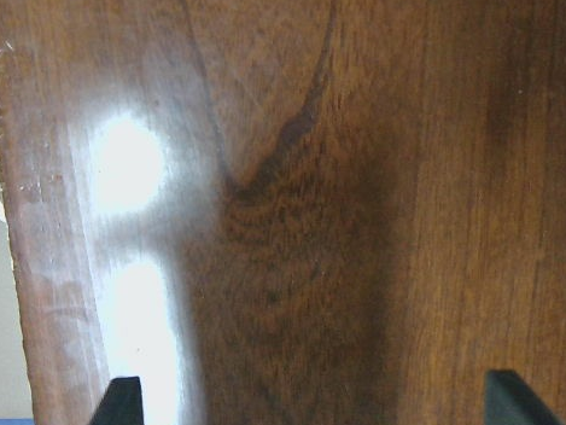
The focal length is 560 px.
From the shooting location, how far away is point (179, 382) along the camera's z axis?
24.9 cm

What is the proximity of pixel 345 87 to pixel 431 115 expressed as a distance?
3.6 cm

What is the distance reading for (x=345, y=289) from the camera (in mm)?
240

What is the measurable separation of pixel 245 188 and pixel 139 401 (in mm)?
105

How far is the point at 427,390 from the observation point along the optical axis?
25.3cm

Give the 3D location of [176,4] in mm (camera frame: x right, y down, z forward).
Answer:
(-40, -79, 208)

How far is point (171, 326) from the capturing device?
242 mm

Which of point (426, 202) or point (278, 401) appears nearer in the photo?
point (426, 202)

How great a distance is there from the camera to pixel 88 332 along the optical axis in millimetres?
242

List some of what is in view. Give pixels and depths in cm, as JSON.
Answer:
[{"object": "box lid", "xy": [299, 170], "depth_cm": 22.6}]

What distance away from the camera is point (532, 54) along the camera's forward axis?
0.216m

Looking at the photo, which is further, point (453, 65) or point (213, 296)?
point (213, 296)

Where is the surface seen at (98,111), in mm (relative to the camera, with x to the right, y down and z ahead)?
(-73, -40, 218)

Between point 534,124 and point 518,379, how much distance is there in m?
0.120

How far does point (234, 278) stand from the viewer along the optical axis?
23.7cm

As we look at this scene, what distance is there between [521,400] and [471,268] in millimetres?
113

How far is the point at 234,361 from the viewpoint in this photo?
24.8 cm
